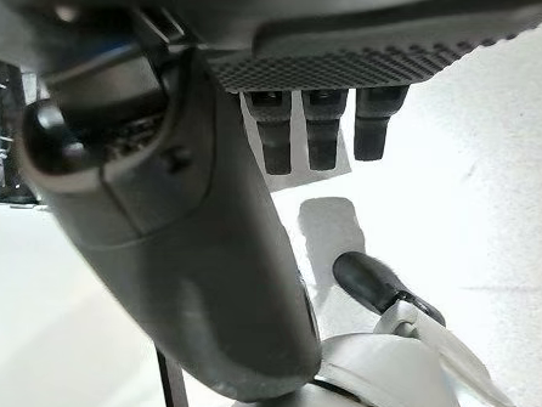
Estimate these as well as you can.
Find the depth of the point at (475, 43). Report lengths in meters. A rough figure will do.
About 0.07 m
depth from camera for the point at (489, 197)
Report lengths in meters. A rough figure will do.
About 0.57 m
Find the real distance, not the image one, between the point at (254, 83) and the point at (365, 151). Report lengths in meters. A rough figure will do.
About 0.09 m
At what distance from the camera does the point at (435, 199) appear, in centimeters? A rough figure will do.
About 60 cm
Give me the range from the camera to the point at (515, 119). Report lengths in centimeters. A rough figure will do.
About 57 cm
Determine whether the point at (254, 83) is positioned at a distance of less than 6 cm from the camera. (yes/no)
No
